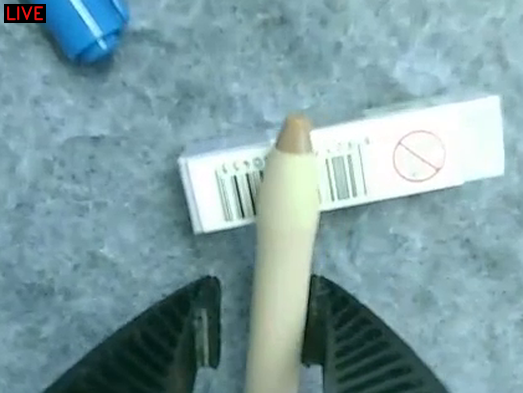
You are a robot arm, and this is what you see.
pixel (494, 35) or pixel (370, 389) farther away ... Pixel (494, 35)
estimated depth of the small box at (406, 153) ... 10.3 cm
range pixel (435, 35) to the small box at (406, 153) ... 2.8 cm
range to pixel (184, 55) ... 11.2 cm
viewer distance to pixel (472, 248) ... 12.4 cm
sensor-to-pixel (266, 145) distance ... 10.6 cm
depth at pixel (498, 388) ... 13.4 cm
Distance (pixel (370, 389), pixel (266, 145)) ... 4.7 cm
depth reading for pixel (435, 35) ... 11.3 cm
